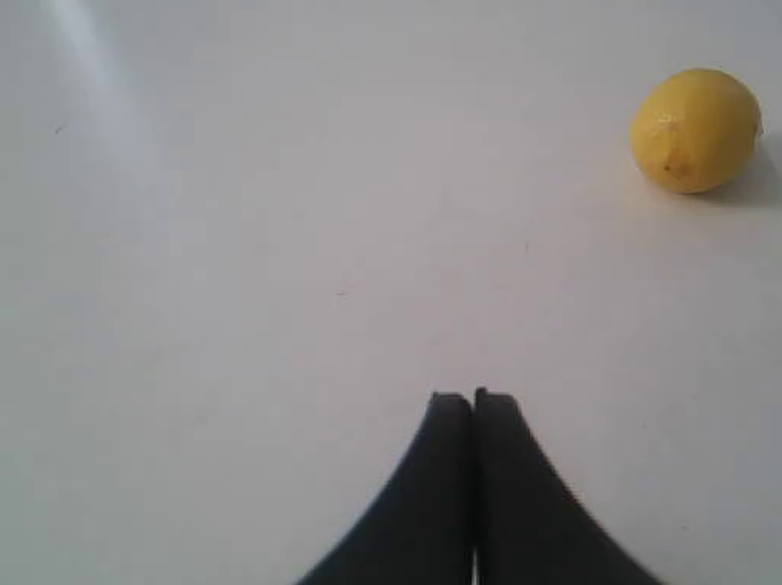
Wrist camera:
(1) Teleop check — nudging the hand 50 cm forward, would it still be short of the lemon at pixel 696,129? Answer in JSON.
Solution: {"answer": false}
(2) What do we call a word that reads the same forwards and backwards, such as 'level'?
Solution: A word that reads the same in both directions is called a palindrome.
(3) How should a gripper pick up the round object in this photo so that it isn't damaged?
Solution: Gently, around its middle
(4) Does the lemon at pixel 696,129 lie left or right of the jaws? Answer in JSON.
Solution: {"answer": "right"}
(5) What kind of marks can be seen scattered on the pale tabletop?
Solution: Small dark specks and scratches
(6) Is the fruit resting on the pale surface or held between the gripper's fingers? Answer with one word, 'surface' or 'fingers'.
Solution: Surface
